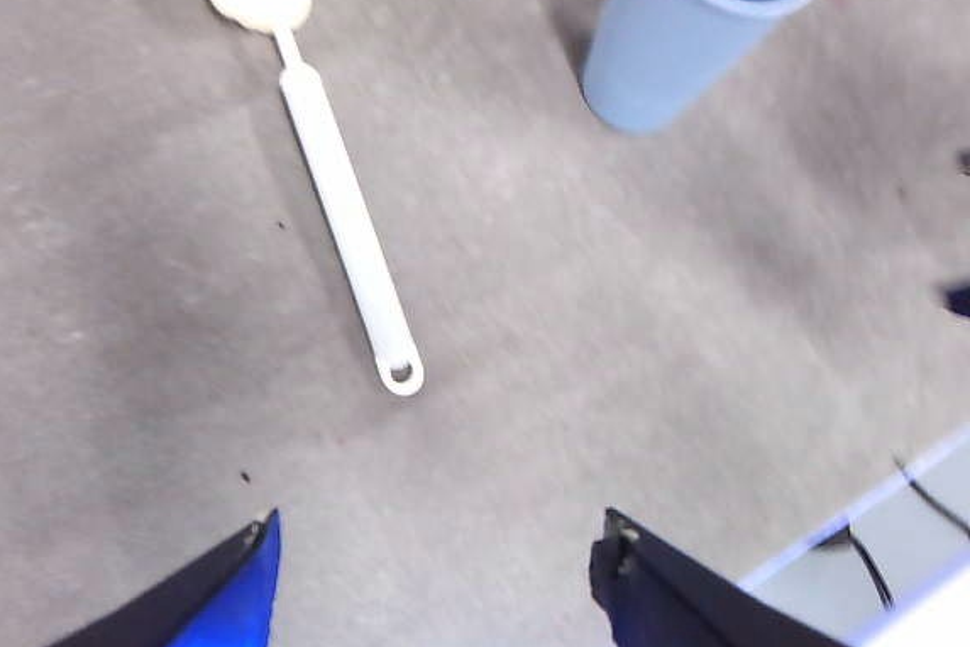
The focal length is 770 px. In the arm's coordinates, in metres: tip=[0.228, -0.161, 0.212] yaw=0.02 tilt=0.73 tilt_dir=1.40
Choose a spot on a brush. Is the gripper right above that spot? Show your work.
Brush: at (346, 212)
Spot straight below the gripper: (365, 615)
Error right in the image ≈ -0.015 m
Error up in the image ≈ 0.185 m
Image right, in the arm's axes = (cos(yaw), sin(yaw)) = (cos(0.02), sin(0.02)) = (1.000, 0.020)
Image up, in the arm's axes = (-sin(yaw), cos(yaw)) = (-0.020, 1.000)
Move = error right × image right + error up × image up = -0.015 × (1.000, 0.020) + 0.185 × (-0.020, 1.000) = (-0.019, 0.185) m
Goal = tip + move = (0.228, -0.161) + (-0.019, 0.185) = (0.209, 0.024) m
Distance to move = √((-0.019)² + 0.185²) = 0.186 m
Lined up (within 0.02 m)? 0.186 ≥ 0.02, so no
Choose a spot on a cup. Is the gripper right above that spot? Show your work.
Cup: at (683, 44)
Spot straight below the gripper: (365, 615)
Error right in the image ≈ 0.124 m
Error up in the image ≈ 0.230 m
Image right, in the arm's axes = (cos(yaw), sin(yaw)) = (cos(0.02), sin(0.02)) = (1.000, 0.020)
Image up, in the arm's axes = (-sin(yaw), cos(yaw)) = (-0.020, 1.000)
Move = error right × image right + error up × image up = 0.124 × (1.000, 0.020) + 0.230 × (-0.020, 1.000) = (0.119, 0.232) m
Goal = tip + move = (0.228, -0.161) + (0.119, 0.232) = (0.347, 0.071) m
Distance to move = √(0.119² + 0.232²) = 0.261 m
Lined up (within 0.02 m)? 0.261 ≥ 0.02, so no
